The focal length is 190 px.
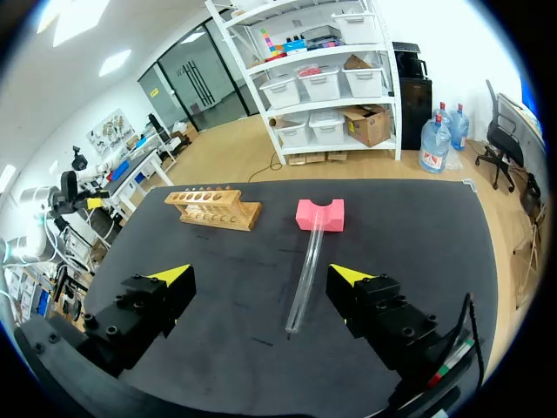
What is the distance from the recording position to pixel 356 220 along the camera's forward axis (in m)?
0.301

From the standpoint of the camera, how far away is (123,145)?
3590 mm

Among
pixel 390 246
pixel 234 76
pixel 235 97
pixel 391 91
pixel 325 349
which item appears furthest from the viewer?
pixel 235 97

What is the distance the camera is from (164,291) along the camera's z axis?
7.0 centimetres

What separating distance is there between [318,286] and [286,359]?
12.4 centimetres

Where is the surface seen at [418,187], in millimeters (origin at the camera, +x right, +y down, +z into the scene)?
(313, -31, 284)

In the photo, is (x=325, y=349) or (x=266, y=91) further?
(x=266, y=91)

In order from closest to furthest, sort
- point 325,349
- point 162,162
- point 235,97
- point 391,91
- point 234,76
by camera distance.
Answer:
point 325,349, point 391,91, point 234,76, point 235,97, point 162,162

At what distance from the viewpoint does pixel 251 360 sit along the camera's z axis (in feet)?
0.652

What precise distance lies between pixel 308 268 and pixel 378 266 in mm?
111

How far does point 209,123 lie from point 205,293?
4339 millimetres

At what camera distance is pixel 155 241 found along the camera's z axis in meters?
0.475

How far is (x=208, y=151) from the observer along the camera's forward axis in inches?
115.87

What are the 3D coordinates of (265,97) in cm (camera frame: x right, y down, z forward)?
(-1.0, -198.2, 308.3)

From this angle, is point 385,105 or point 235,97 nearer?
point 385,105

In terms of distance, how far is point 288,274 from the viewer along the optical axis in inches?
11.16

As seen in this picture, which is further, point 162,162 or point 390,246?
point 162,162

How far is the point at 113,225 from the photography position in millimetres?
1709

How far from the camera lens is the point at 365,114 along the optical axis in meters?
1.176

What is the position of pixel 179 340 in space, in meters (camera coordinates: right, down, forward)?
(-0.165, 0.263, 0.247)

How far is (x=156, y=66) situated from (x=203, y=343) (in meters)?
5.184

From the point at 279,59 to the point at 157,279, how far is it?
4.812 feet

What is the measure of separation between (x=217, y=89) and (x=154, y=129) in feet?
5.487
